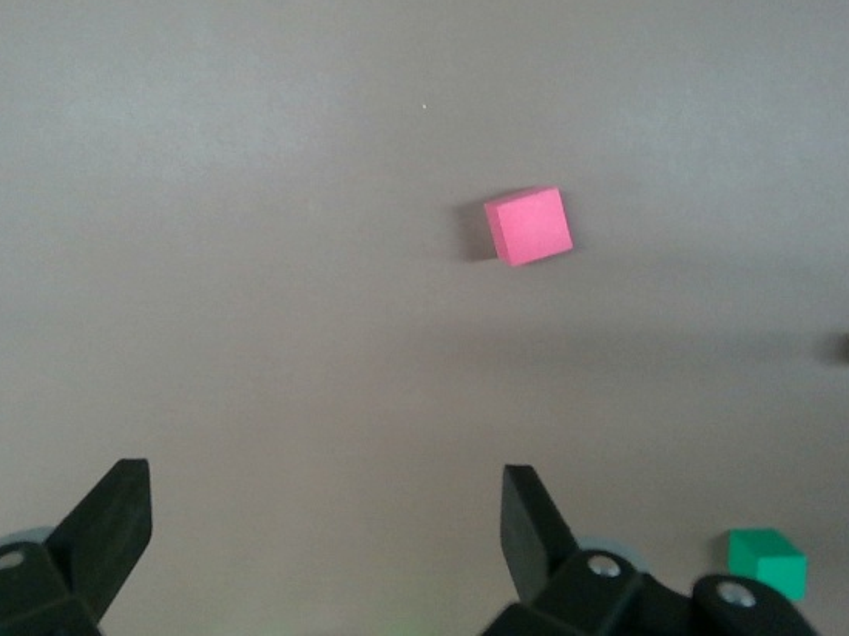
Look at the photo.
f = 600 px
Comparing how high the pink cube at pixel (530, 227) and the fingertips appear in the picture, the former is higher.
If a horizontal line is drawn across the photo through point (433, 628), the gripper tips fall above it.
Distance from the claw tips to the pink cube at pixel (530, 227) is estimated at 0.43 m.
